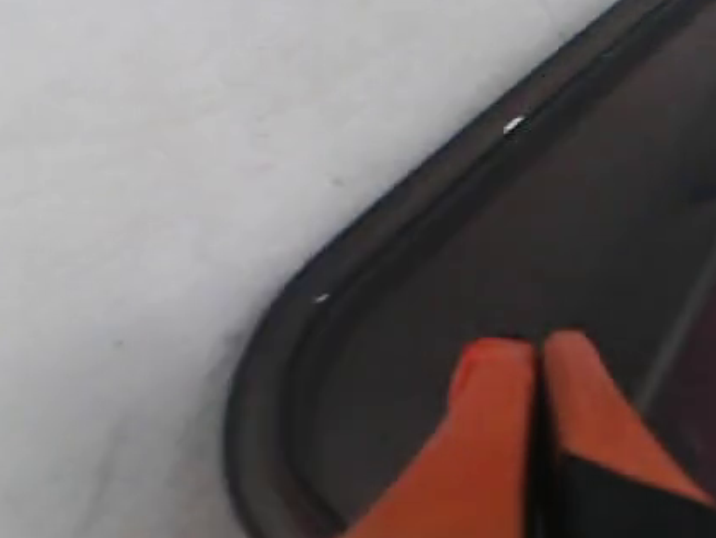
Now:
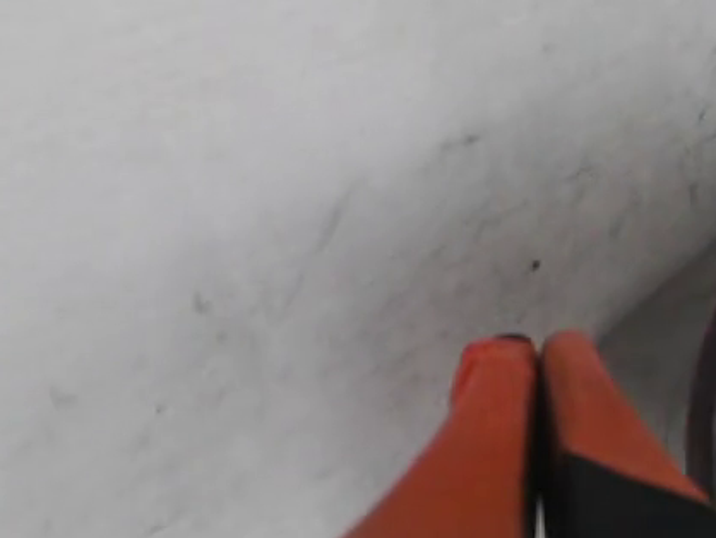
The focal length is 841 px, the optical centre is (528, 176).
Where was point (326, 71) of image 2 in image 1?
[52, 302]
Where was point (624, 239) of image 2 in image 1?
hidden
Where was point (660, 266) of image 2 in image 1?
hidden
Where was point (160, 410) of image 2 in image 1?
out of view
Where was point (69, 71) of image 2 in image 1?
out of view
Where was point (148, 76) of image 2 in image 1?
out of view
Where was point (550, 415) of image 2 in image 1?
on the gripper
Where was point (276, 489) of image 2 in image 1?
out of view
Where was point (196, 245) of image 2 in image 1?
out of view
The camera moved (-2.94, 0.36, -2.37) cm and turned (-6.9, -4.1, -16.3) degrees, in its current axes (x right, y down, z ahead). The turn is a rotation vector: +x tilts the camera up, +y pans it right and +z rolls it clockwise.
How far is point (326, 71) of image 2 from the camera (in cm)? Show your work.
In image 1: (52, 302)
Lens distortion: small
Without the rotation = (52, 302) rotated by (6.9, 4.1, 16.3) degrees = (127, 74)
Disparity in x = 127 - 326 = -199 px
Pixels from centre = 127 - 528 = -401 px
Depth = (focal length * move right - pixels from centre * move ahead) / disparity = (841 * (-2.94) - (-401) * (-2.37)) / (-199) = (-2472.54 - 950.37) / (-199) = -3422.91 / (-199) = 17.2 cm
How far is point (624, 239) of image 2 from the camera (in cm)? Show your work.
In image 1: hidden, so can't triangulate
Depth by eye ~ 21.6 cm
